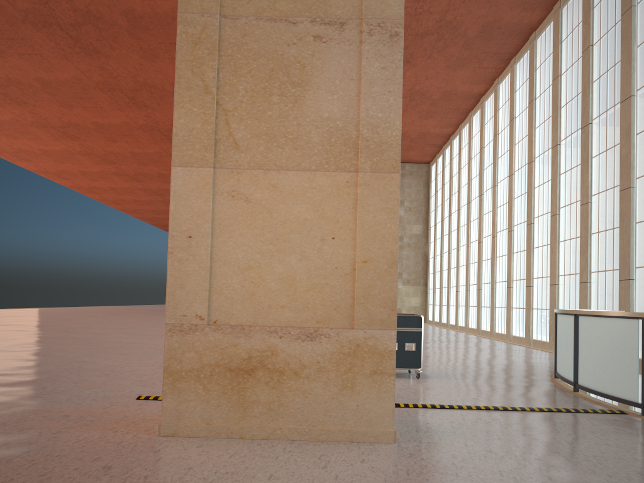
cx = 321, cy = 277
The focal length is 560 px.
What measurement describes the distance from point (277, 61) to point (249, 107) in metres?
0.71

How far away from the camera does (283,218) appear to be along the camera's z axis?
7.35 metres

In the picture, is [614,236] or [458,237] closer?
[614,236]

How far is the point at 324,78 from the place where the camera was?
24.4 ft

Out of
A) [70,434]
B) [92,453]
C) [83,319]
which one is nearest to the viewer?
[92,453]

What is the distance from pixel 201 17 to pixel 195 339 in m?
4.27

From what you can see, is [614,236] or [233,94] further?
[614,236]

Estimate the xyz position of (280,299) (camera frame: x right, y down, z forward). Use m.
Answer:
(-0.55, 0.28, 7.30)

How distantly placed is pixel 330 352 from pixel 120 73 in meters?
38.1

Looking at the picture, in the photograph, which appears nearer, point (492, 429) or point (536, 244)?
point (492, 429)

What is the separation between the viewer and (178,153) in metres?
7.35

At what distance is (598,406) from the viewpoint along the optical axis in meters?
10.3

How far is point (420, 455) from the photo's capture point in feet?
21.8

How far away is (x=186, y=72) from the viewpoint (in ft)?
24.3

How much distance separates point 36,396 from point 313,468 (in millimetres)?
6090

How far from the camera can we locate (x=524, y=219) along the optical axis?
32563 millimetres

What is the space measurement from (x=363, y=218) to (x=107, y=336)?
19385 millimetres

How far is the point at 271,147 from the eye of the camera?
7383mm

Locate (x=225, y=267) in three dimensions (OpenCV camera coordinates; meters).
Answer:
(-1.27, -0.14, 7.32)

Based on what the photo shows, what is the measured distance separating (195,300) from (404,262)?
55.2 m

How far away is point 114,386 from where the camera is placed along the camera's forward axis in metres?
11.0

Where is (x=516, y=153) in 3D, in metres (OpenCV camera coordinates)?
(11.95, -7.65, 34.27)

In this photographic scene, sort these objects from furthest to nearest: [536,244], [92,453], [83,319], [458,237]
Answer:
[458,237], [83,319], [536,244], [92,453]
